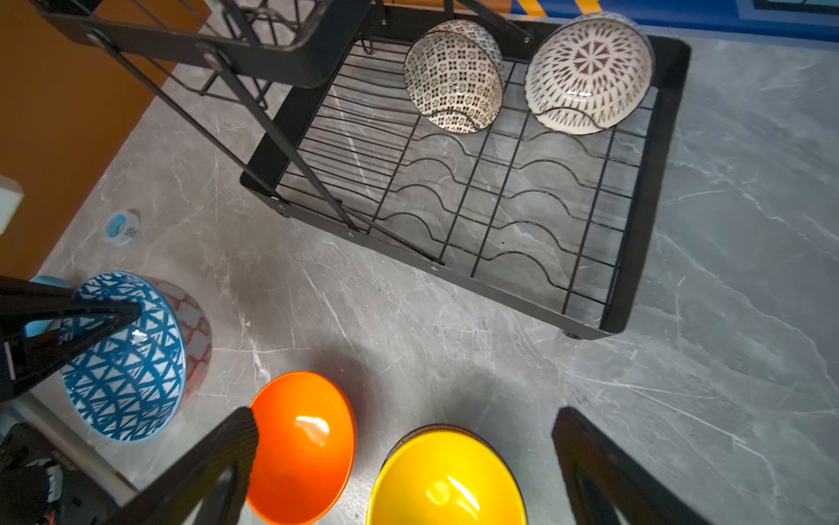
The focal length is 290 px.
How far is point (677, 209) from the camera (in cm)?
30.8
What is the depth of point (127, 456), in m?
0.345
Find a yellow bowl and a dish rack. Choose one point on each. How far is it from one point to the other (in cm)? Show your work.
Yellow bowl: at (444, 480), depth ≈ 24.4 cm
Dish rack: at (517, 208), depth ≈ 33.2 cm
Offset across the image ≈ 24.1 cm
Depth offset = 33.2 − 24.4 = 8.8 cm
Straight-line distance = √(offset across the image² + depth offset²) = √(24.1² + 8.8²) = 25.7 cm
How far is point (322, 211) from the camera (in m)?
0.389
